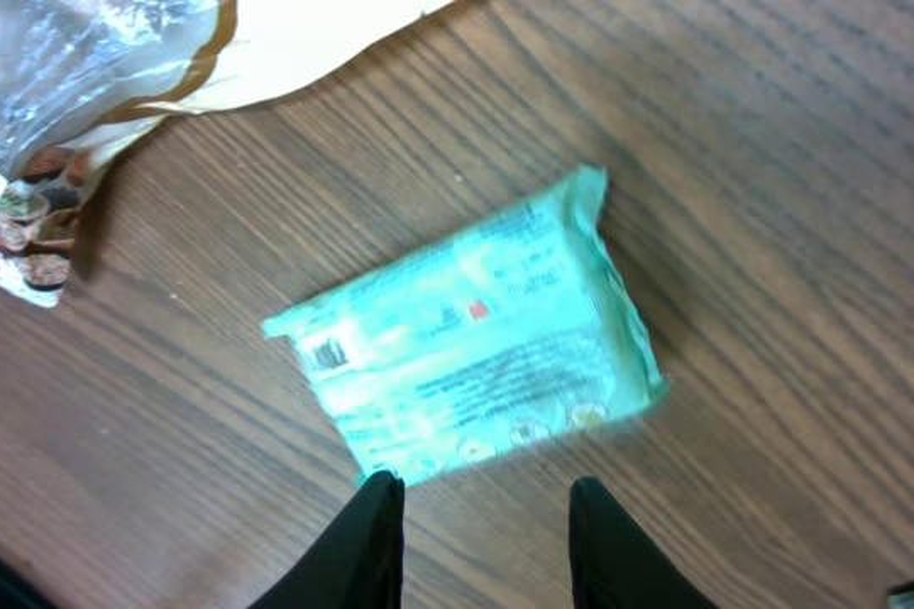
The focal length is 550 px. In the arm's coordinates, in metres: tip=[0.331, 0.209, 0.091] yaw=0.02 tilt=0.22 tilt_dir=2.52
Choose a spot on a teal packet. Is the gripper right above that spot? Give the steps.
Teal packet: pixel (476, 352)
Spot straight below the gripper: (542, 365)
Offset right in the image ~ -0.019 m
Offset up in the image ~ 0.002 m
Image right, in the arm's axes = (cos(yaw), sin(yaw)) = (cos(0.02), sin(0.02)) = (1.000, 0.020)
Image up, in the arm's axes = (-sin(yaw), cos(yaw)) = (-0.020, 1.000)
Move = offset right * image right + offset up * image up = -0.019 * (1.000, 0.020) + 0.002 * (-0.020, 1.000) = (-0.019, 0.002) m
Target = tip + move = (0.331, 0.209) + (-0.019, 0.002) = (0.312, 0.211) m
Length of the move = sqrt((-0.019)**2 + 0.002**2) = 0.019 m
Lined up (within 0.02 m)? 0.019 < 0.02, so yes
